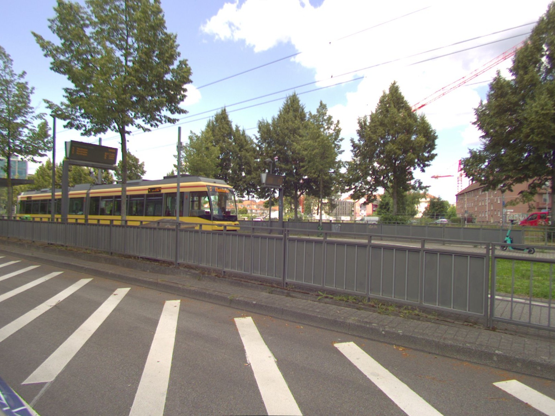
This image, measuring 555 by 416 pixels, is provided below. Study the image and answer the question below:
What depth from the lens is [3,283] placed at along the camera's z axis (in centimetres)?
717

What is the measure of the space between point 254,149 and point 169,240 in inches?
1077

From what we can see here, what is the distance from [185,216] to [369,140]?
15.9 metres

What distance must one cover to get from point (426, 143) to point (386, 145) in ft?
9.52

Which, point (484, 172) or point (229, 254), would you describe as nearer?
point (229, 254)

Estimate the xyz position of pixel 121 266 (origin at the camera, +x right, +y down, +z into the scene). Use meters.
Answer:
(-3.78, 1.38, 8.28)

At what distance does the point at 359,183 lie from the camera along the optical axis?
100 ft

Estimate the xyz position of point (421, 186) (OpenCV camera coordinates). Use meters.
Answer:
(11.53, -1.65, 28.14)

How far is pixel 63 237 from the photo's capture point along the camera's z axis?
10917 mm

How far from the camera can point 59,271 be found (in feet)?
28.8

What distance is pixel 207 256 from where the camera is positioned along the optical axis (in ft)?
22.2

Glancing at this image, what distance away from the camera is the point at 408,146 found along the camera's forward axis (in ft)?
88.1

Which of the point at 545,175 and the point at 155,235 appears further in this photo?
the point at 545,175

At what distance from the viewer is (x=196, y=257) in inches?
275

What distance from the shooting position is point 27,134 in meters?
15.1

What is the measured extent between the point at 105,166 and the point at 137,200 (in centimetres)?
824

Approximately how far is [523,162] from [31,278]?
3030cm

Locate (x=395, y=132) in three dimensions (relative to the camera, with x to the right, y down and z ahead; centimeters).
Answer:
(899, -555, 2667)

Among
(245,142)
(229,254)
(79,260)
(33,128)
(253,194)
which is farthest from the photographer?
(245,142)

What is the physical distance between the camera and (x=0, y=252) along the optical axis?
40.6ft

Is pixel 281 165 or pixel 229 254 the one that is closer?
pixel 229 254

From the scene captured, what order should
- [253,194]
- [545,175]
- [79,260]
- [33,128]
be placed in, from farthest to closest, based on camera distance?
[253,194]
[545,175]
[33,128]
[79,260]

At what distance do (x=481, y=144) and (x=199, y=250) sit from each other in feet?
80.7
